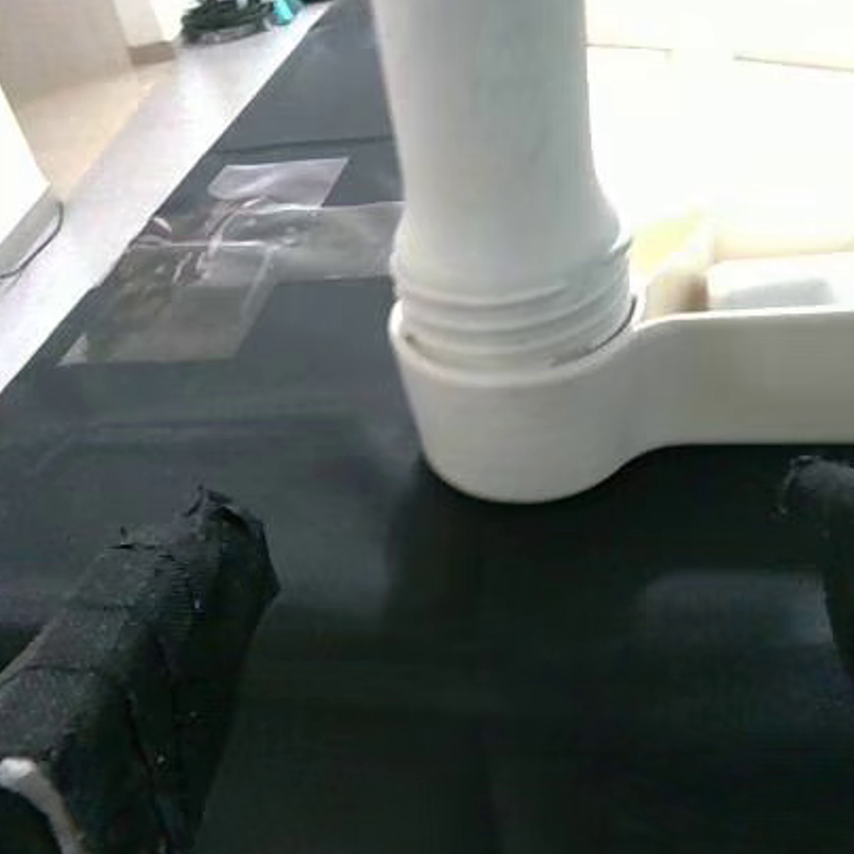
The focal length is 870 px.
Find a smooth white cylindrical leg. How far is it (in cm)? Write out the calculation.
Location: (511, 251)
Endpoints: (398, 145), (588, 129)
Size in the image = sqrt((588 - 398)^2 + (145 - 129)^2) = 191 px
True size: about 3.8 cm
Depth = focal length * true size / size in the image = 870 * 3.8 / 191 = 17.3 cm
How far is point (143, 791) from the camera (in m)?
0.068
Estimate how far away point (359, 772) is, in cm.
20.2
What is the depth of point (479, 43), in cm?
15.2
